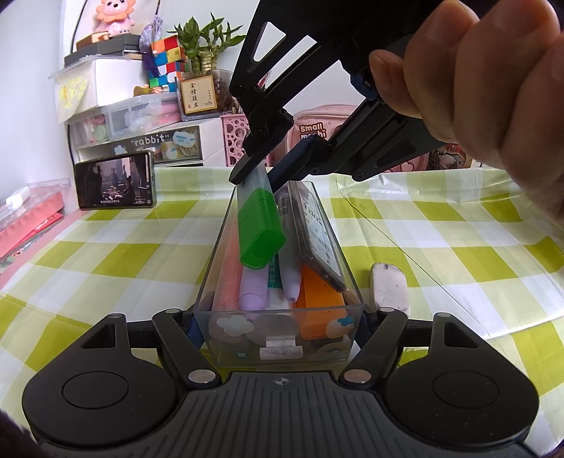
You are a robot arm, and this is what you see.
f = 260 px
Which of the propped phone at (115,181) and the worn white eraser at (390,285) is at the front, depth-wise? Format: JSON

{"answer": "worn white eraser"}

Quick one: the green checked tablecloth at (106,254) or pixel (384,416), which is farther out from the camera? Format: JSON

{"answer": "green checked tablecloth at (106,254)"}

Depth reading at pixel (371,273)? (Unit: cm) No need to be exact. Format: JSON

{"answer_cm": 17}

